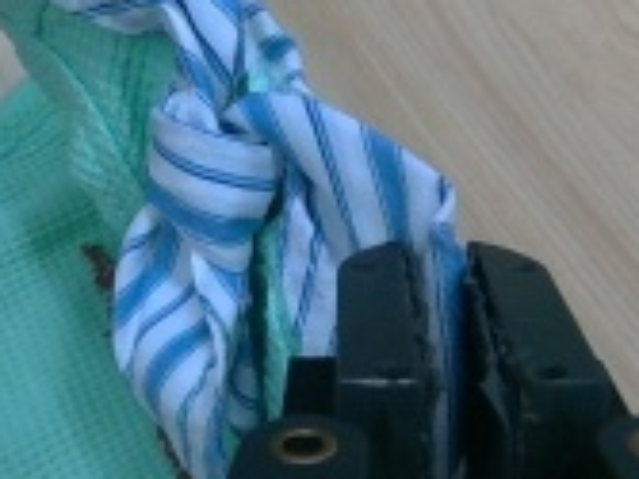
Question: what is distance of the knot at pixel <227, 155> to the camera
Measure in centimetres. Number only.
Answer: 10.0

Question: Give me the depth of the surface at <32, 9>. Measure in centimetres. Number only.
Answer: 14.1

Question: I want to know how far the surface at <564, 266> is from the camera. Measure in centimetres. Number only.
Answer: 22.1

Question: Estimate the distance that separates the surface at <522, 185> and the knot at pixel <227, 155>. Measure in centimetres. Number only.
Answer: 14.9

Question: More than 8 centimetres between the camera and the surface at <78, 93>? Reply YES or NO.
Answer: YES

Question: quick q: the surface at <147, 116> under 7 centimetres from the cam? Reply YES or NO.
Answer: NO

